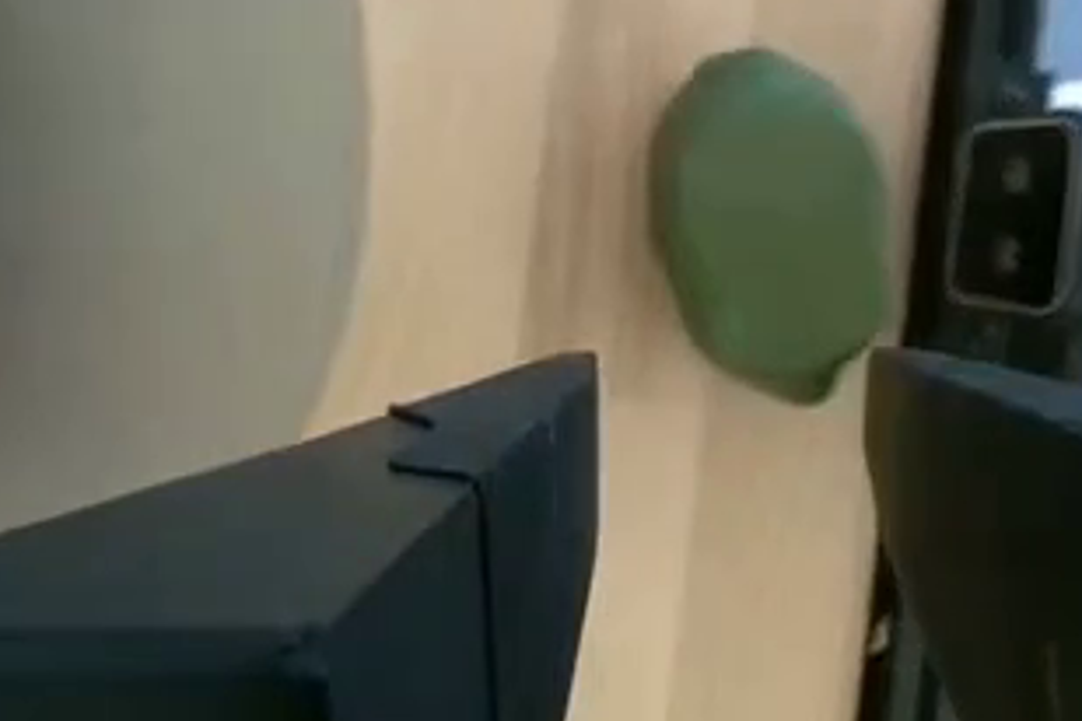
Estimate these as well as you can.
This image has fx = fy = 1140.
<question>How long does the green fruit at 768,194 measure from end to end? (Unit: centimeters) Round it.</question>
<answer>about 7 cm</answer>
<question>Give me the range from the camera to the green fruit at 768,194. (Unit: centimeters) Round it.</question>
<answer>about 25 cm</answer>
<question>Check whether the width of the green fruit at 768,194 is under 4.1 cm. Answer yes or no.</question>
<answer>no</answer>
